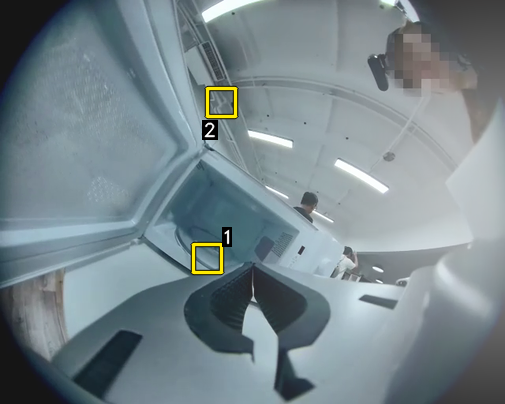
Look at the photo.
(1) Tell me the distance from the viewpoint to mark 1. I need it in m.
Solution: Relative to the camera, mark 1 sits at a depth of 0.24 m.
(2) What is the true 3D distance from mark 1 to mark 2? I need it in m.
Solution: The Euclidean distance from mark 1 to mark 2 measures 3.46 m.
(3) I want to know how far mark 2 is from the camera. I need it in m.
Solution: The range from the camera to mark 2 is 2.39 m.
